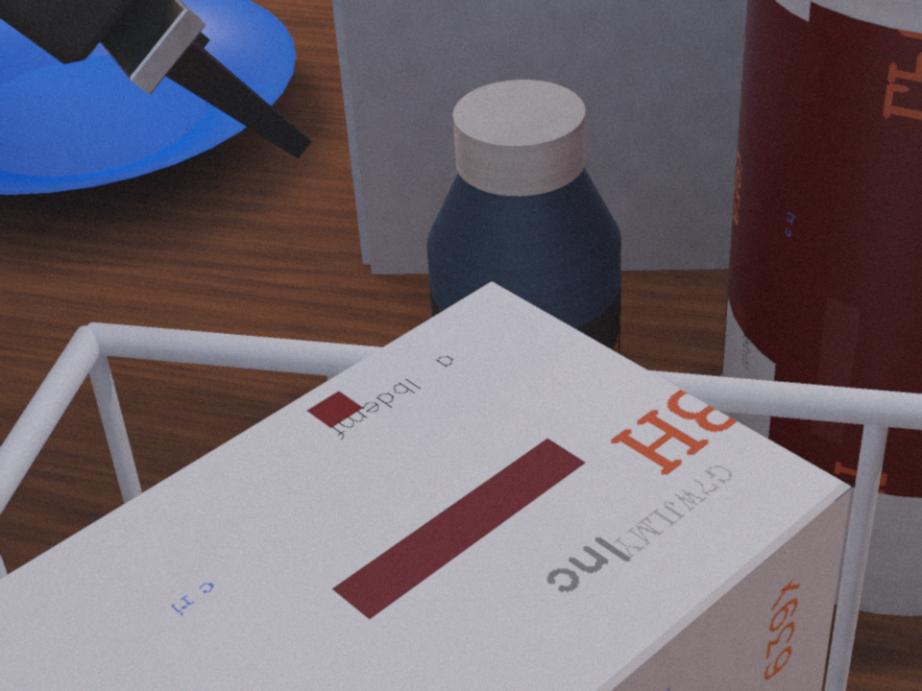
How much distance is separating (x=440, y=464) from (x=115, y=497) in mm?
241

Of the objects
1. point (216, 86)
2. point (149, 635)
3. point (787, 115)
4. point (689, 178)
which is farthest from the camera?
point (689, 178)

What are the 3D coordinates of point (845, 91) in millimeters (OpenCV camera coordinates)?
(75, -49, 290)

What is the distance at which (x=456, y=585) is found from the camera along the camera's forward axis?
0.583 feet

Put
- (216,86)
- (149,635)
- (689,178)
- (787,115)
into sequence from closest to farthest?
(149,635) < (787,115) < (216,86) < (689,178)

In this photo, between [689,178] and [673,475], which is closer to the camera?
[673,475]

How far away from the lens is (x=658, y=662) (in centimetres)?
17.1

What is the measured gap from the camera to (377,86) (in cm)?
44.9

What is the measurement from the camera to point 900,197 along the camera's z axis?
0.296 metres

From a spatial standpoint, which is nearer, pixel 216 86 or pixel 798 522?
pixel 798 522

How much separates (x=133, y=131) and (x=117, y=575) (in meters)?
0.409

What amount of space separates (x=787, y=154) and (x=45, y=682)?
0.650 ft

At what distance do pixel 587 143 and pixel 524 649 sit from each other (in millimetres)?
305

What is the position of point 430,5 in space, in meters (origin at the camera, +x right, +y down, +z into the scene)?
(-0.009, -0.098, 0.432)

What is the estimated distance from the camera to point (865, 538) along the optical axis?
26.3 cm

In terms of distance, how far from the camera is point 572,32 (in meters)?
0.435

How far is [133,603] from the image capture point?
178 millimetres

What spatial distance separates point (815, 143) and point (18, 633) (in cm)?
19.2

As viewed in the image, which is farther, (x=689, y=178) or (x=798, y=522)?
(x=689, y=178)

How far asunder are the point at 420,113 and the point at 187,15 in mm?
146

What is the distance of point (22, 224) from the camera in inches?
20.78

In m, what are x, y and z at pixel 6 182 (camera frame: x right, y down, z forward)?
(-0.159, -0.057, 0.525)

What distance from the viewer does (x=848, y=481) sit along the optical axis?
346 millimetres
